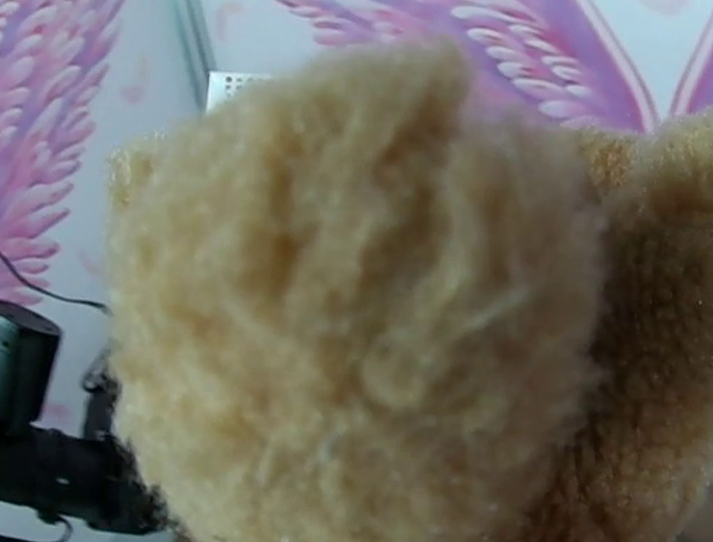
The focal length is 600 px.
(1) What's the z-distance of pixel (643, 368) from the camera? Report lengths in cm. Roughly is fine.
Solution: 8
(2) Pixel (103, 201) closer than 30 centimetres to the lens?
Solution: No.
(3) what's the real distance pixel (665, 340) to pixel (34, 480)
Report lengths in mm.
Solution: 357
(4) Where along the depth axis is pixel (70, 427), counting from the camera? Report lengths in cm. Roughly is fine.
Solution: 71
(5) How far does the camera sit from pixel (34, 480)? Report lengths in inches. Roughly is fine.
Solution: 12
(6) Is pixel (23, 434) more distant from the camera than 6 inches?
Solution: Yes.
